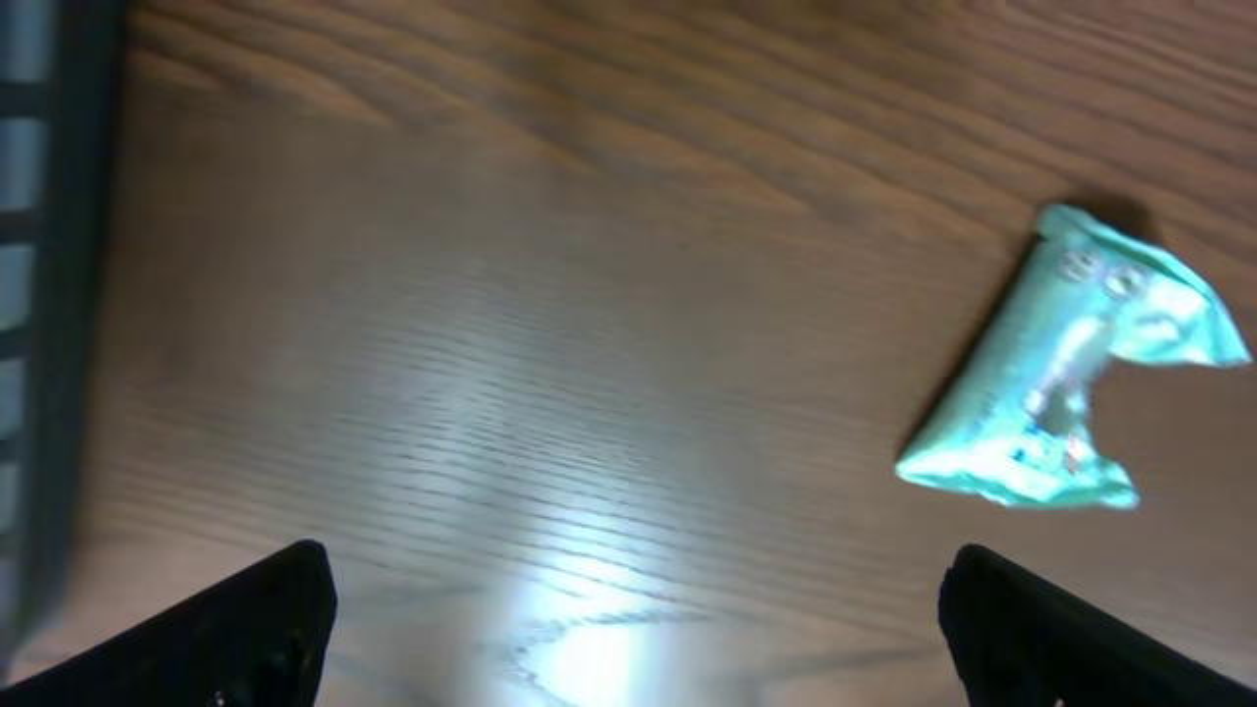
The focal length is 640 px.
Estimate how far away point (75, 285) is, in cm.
22.6
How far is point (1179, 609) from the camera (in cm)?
31.0
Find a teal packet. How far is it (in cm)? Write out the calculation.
Pixel: (1071, 364)
Endpoints: (1018, 505), (1165, 250)
Apparent span = √((1165 − 1018)² + (505 − 250)²) = 294 px
Real span ≈ 10.8 cm
Depth = focal length × real span ÷ apparent span = 640 × 10.8 ÷ 294 = 23.5 cm
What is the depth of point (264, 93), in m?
0.23
